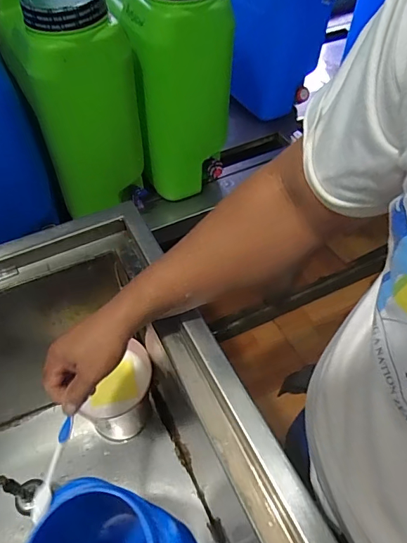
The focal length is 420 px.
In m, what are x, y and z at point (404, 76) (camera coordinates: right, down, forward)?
(0.104, -0.102, 0.225)

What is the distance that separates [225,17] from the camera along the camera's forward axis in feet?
2.432

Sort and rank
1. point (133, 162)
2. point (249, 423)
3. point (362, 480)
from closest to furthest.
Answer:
point (362, 480), point (249, 423), point (133, 162)

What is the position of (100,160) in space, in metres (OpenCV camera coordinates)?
(-0.208, -0.224, 0.837)

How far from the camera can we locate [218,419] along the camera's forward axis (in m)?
0.448

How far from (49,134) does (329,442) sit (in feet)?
2.162

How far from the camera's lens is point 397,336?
0.933 ft

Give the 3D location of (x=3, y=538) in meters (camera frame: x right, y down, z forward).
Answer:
(-0.353, 0.473, 0.715)

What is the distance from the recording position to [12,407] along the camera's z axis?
860 mm

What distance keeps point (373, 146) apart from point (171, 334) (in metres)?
0.319

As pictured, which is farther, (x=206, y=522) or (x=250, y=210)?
(x=206, y=522)

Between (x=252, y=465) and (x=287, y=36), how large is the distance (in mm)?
985

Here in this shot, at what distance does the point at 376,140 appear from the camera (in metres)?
0.270

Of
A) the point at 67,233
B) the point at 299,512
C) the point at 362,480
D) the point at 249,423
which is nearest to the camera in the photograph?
the point at 362,480

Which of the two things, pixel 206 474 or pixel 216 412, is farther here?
pixel 206 474

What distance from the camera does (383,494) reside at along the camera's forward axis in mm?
307

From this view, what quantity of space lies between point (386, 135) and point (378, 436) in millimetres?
209

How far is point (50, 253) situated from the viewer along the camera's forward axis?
0.572 m

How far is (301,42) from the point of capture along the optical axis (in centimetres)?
106.2

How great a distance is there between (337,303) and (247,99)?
0.835 metres

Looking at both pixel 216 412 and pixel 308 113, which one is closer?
pixel 308 113

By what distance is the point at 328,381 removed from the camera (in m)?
0.363

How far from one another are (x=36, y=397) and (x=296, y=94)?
1.026m
